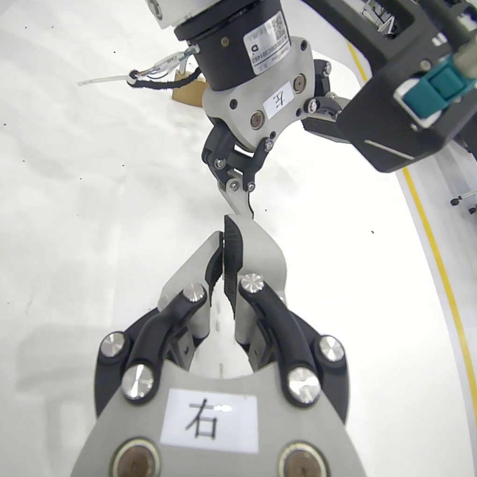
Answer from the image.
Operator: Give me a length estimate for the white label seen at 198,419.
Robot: Around 0.02 m.
